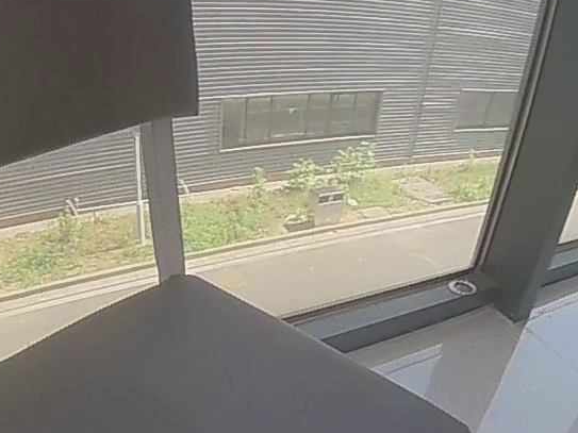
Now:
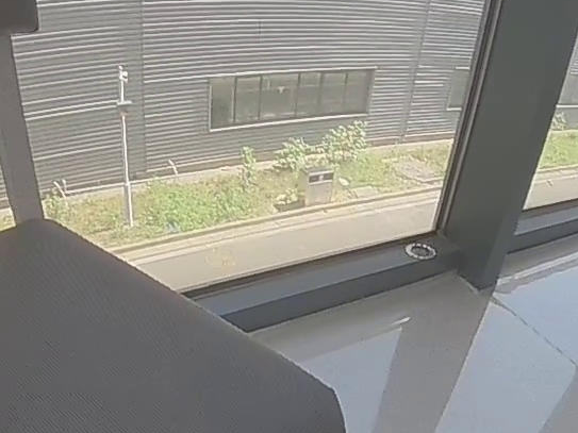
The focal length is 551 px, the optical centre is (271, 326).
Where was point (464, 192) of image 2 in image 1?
[504, 228]
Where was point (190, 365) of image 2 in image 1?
[360, 408]
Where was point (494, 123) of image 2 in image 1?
[535, 161]
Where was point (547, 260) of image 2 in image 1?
[572, 291]
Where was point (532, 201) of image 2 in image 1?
[565, 237]
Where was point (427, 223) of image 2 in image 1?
[464, 258]
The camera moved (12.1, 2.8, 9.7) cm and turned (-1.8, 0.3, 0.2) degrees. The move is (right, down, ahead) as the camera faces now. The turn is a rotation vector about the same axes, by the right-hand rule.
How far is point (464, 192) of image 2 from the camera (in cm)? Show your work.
Match in image 1: (504, 228)
Lens distortion: too large to triangulate
Depth ≈ 118.3 cm
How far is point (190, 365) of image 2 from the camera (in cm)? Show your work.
Match in image 1: (360, 408)
Lens distortion: small
With the camera's turn undone = (360, 408) rotated by (1.8, -0.3, -0.2) degrees = (357, 390)
Parallax in x = 357 − 190 = 167 px
Pixels from centre = 357 − 271 = 86 px
Depth = (focal length × move right − pixels from centre × move ahead) ÷ parallax = (551 × 12.1 − 86 × 9.7) ÷ 167 = (6667.1 − 834.2) ÷ 167 = 5832.9 ÷ 167 = 34.9 cm
